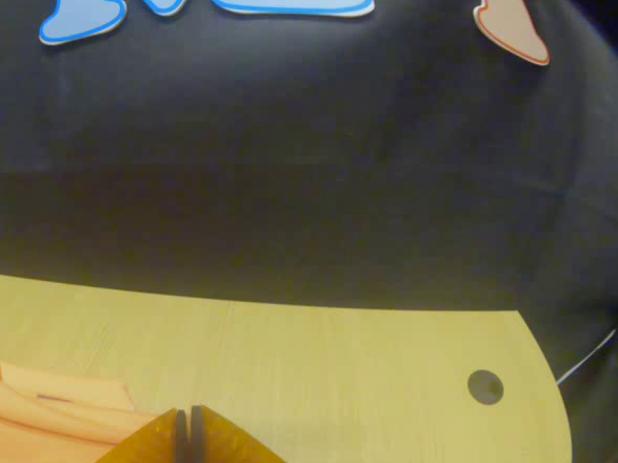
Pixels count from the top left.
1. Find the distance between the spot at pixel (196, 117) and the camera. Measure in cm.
30.0 cm
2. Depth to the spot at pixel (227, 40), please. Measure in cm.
27.0 cm
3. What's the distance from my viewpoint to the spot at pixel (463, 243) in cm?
39.5 cm
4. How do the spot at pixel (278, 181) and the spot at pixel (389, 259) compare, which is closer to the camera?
The spot at pixel (278, 181)
